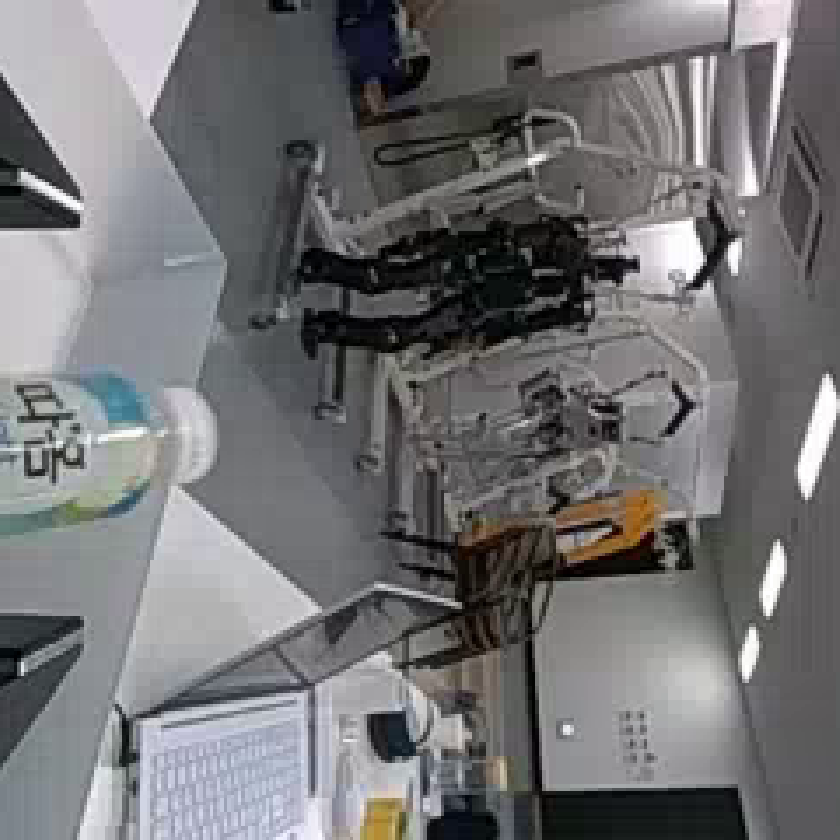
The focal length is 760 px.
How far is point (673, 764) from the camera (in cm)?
738.6
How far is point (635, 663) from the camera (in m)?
7.792
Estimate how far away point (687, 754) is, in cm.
739.8
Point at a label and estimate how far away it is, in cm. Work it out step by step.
Pixel: (22, 428)
Edges: (22, 379), (22, 512)
Span in the image = 512 - 379 = 133 px
True span ≈ 4.0 cm
Distance = focal length · true span / span in the image = 760 · 4.0 / 133 = 22.9 cm
